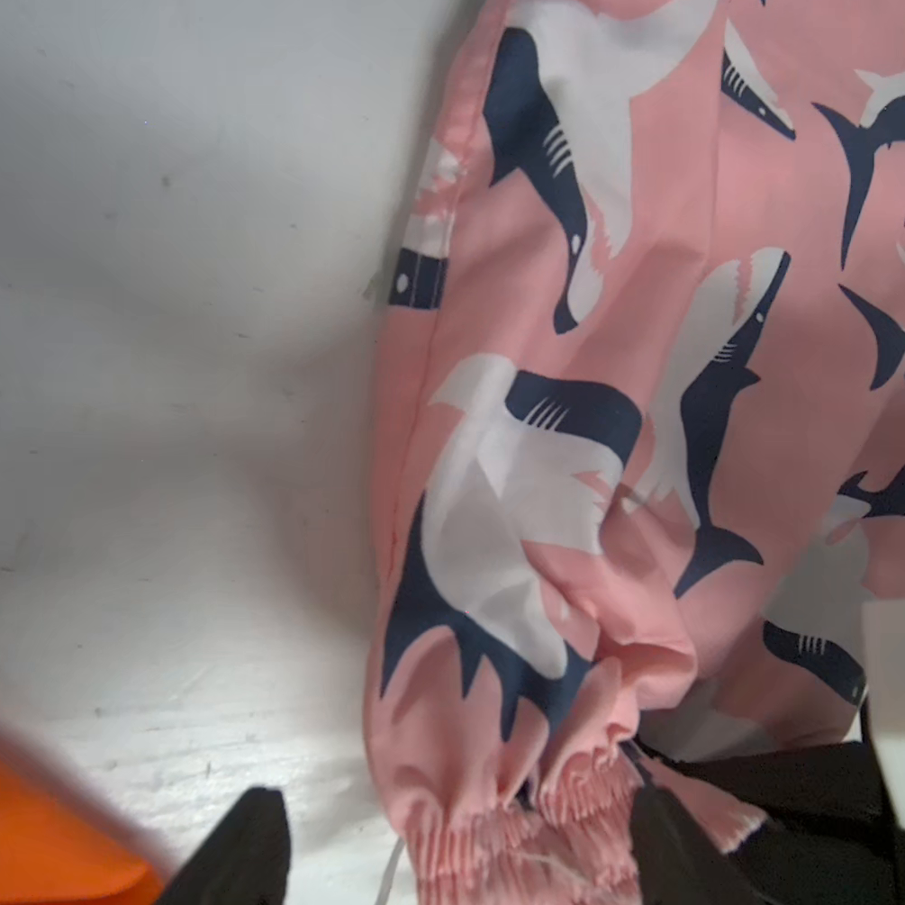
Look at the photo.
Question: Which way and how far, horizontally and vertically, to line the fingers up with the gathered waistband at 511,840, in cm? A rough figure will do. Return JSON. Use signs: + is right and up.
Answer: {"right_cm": 1, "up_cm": -5}

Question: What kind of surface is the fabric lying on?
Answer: A scuffed, whitish flat surface

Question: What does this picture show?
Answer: A piece of patterned fabric clothing with a gathered elastic edge lies on a pale, scuffed surface, with dark gripper fingers at the bottom and something orange in the corner.

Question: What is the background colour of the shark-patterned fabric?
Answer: The fabric's background is pink.

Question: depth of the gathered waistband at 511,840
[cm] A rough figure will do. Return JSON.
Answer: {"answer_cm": 14}

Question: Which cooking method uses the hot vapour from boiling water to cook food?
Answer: Steaming

